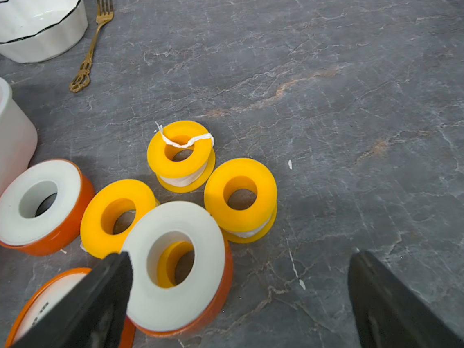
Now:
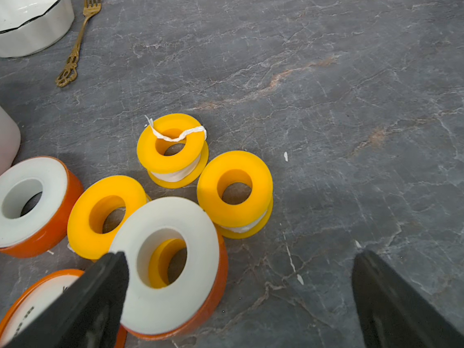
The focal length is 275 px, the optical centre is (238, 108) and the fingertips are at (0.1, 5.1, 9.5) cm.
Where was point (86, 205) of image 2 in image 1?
[98, 207]
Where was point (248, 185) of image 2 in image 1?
[253, 191]
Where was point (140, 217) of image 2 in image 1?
[150, 220]
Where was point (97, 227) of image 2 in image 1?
[108, 228]
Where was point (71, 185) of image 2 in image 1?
[84, 188]
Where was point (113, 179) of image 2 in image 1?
[123, 182]
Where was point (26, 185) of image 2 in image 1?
[41, 186]
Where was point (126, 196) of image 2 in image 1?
[136, 199]
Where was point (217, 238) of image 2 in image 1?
[223, 242]
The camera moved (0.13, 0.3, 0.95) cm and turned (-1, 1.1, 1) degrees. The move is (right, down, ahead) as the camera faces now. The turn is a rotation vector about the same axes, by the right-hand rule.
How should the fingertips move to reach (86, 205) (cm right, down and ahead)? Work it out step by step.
Same point in image 1: (98, 207)
Lens distortion: small
Corrected for the turn = (98, 207) rotated by (1, -1.1, -1) degrees = (94, 205)
Parallax in x = 94 − 86 = 8 px, too small to triangulate
Depth ≈ 21.0 cm
Right of the camera ≈ -11.7 cm
Down from the camera ≈ 6.9 cm
Offset = (right, down, depth) − fingertips = (-11.7, 6.9, 21.0) − (0.1, 5.1, 9.5) = (-11.8, 1.8, 11.5) cm
Between the fingers? no
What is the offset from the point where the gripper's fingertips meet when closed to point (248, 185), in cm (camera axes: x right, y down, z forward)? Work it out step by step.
Same point in image 1: (253, 191)
Lens distortion: small
Corrected for the turn = (253, 191) rotated by (1, -1.1, -1) degrees = (249, 185)
Parallax in x = 249 − 248 = 1 px, too small to triangulate
Depth ≈ 22.4 cm
Right of the camera ≈ 0.8 cm
Down from the camera ≈ 5.8 cm
Offset = (right, down, depth) − fingertips = (0.8, 5.8, 22.4) − (0.1, 5.1, 9.5) = (0.7, 0.7, 12.9) cm
Between the fingers? no
